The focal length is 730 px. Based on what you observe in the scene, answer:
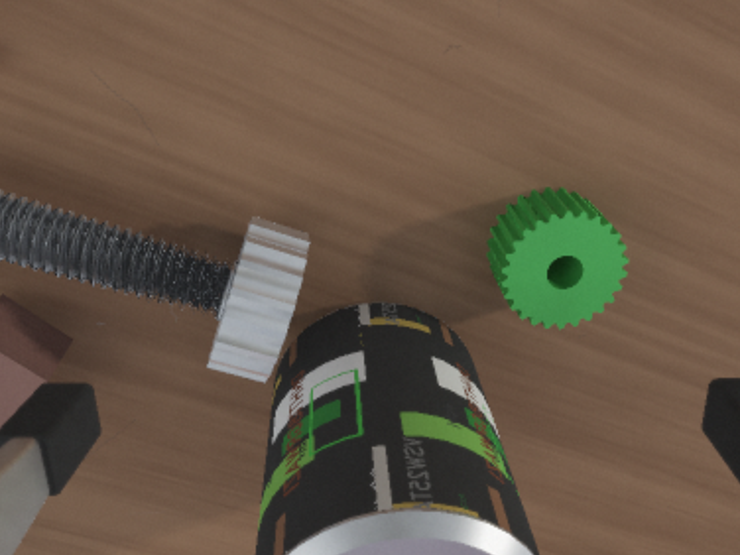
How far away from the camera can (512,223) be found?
0.237m

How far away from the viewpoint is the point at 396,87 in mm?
226

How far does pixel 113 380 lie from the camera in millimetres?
264

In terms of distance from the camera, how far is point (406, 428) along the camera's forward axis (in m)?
0.187

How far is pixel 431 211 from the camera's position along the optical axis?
0.243 metres

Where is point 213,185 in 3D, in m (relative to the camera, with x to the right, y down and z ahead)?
(-0.049, -0.029, 0.236)

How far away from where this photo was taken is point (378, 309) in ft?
0.808

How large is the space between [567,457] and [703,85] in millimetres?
149

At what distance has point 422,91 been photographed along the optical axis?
227mm

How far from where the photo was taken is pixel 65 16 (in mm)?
213

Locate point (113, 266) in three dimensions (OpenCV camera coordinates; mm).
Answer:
(-73, -3, 213)
